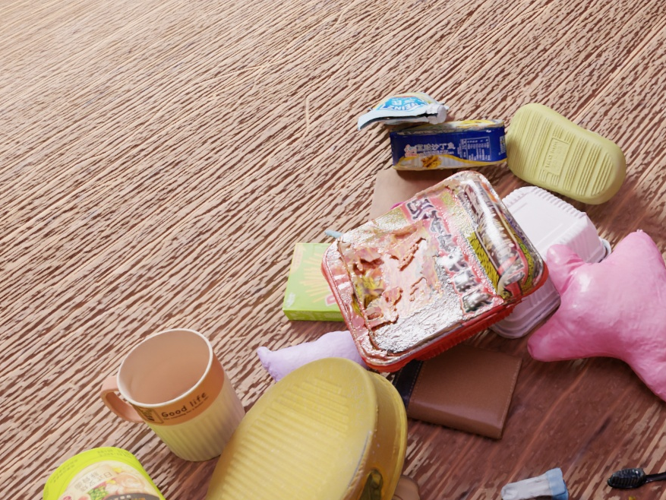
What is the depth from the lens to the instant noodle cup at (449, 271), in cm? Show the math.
Edges: (345, 324), (520, 227)
True size across the line of sight ≈ 19.2 cm
Size in the image = √((520 - 345)² + (324 - 227)²) = 200 px
Focal length ≈ 700 px
Depth = focal length · true size / size in the image = 700 · 19.2 / 200 = 67.2 cm
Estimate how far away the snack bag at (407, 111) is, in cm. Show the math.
Edges: (358, 119), (447, 112)
True size across the line of sight ≈ 11.5 cm
Size in the image = √((447 - 358)² + (119 - 112)²) = 89 px
Depth = focal length · true size / size in the image = 700 · 11.5 / 89 = 90.4 cm
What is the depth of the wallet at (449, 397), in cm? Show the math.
Edges: (395, 375), (510, 403)
True size across the line of sight ≈ 11.4 cm
Size in the image = √((510 - 395)² + (403 - 375)²) = 118 px
Depth = focal length · true size / size in the image = 700 · 11.4 / 118 = 67.6 cm
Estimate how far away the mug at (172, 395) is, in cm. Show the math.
Edges: (127, 354), (237, 427)
True size across the line of sight ≈ 12.2 cm
Size in the image = √((237 - 127)² + (427 - 354)²) = 132 px
Depth = focal length · true size / size in the image = 700 · 12.2 / 132 = 64.7 cm
